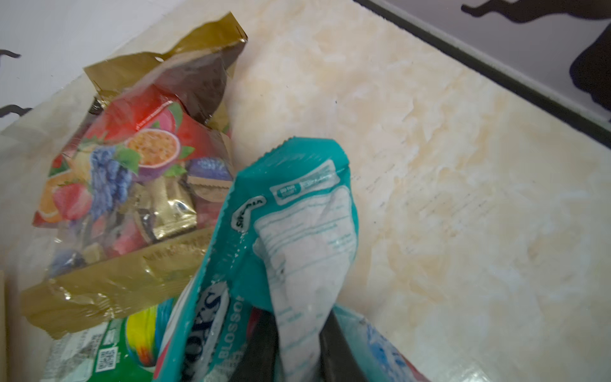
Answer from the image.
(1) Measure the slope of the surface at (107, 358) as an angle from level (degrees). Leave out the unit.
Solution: 9
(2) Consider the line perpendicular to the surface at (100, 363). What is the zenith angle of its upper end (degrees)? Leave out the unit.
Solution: 10
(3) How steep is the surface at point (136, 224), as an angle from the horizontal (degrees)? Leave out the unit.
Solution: 15
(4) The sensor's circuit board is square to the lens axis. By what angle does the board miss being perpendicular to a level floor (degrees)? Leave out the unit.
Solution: 66
